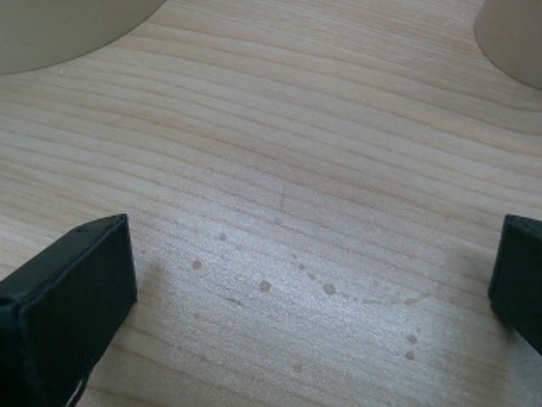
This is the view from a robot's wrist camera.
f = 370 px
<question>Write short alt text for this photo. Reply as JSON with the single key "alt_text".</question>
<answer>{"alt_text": "A spotted, light wood-grain surface seen between two dark gripper fingers, with parts of two beige objects at the top corners."}</answer>
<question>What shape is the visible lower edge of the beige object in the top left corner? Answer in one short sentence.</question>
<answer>Its lower edge is a smooth, rounded curve.</answer>
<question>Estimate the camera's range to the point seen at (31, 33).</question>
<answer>Roughly 0.124 m</answer>
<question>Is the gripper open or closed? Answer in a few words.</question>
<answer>It is open.</answer>
